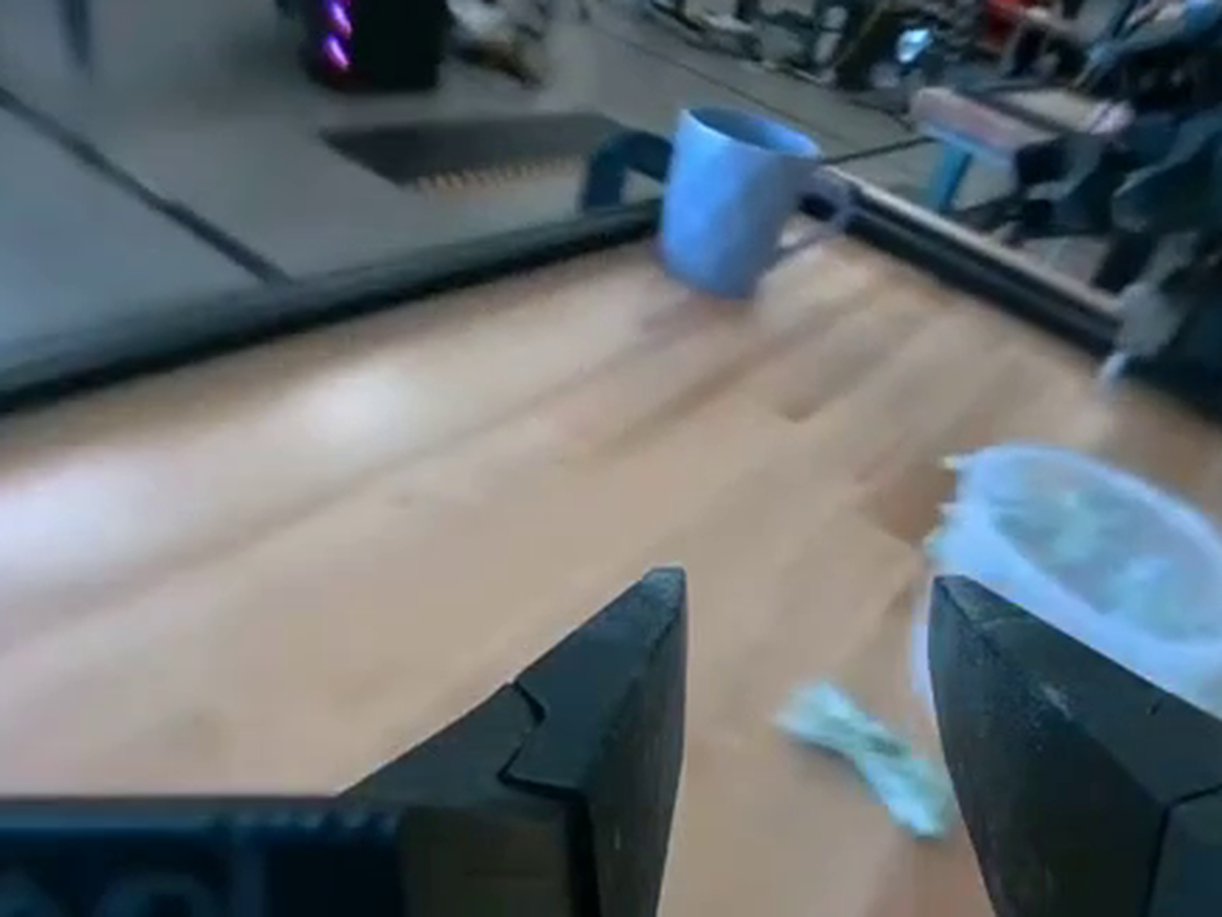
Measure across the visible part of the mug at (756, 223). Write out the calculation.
Real span ≈ 12.0 cm
Endpoints: (744, 297), (773, 120)
Apparent span = √((773 - 744)² + (297 - 120)²) = 179 px
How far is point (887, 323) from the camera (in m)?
0.642
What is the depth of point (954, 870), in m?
0.278
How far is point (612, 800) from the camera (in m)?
0.069
